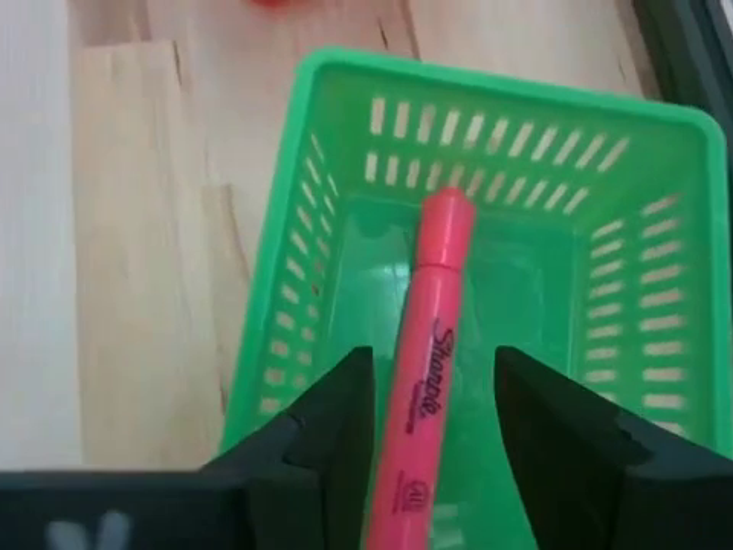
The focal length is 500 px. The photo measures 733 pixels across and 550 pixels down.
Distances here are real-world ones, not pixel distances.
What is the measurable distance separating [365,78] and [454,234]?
0.054 meters

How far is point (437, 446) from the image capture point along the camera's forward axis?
0.145m

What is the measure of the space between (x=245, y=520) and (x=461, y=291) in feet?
0.464

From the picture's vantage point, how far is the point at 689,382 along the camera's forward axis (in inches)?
4.80

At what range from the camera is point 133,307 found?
168 mm

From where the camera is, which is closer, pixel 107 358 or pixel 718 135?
pixel 718 135

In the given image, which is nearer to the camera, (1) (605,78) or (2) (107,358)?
(2) (107,358)

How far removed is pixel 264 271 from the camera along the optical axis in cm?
11.5

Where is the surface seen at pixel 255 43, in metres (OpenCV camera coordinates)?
(-0.043, -0.090, 0.193)

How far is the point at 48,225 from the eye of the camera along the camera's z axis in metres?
0.173

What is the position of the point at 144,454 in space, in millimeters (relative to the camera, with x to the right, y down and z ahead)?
(-70, 56, 157)

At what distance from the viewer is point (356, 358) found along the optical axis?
3.95 inches

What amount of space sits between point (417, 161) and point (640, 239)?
7.1 centimetres

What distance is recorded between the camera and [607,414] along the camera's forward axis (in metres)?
0.071

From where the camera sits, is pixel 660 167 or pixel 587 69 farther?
pixel 587 69

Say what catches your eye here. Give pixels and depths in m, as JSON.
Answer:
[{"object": "pink marker", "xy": [434, 291], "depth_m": 0.151}]

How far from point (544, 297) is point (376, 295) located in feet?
0.196

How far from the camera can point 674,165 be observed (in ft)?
0.436
